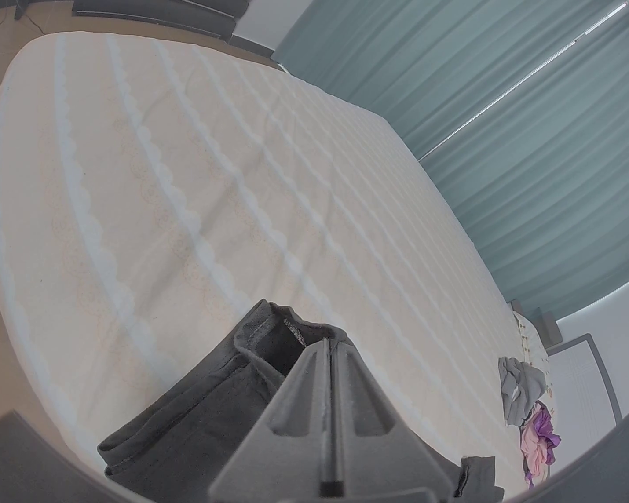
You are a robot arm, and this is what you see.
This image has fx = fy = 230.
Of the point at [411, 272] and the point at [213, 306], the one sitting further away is the point at [411, 272].
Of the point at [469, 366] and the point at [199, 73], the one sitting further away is the point at [469, 366].
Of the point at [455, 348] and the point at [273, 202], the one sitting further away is the point at [455, 348].
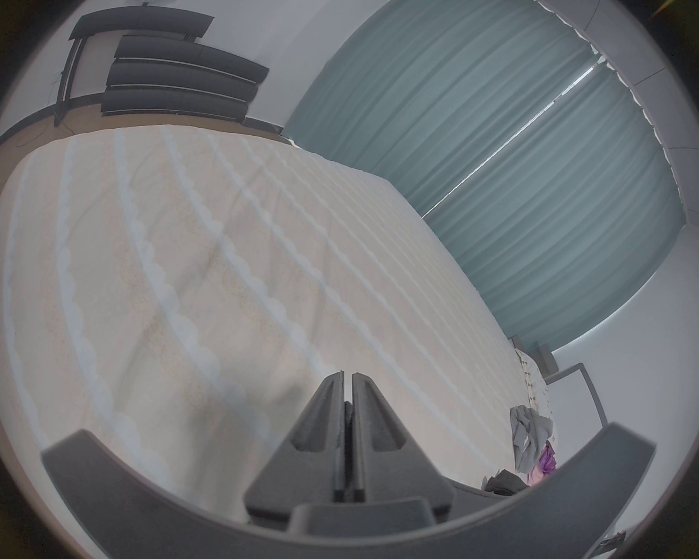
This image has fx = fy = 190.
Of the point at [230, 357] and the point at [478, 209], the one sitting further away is the point at [478, 209].
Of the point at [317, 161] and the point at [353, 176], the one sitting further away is the point at [353, 176].
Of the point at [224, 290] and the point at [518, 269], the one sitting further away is the point at [518, 269].
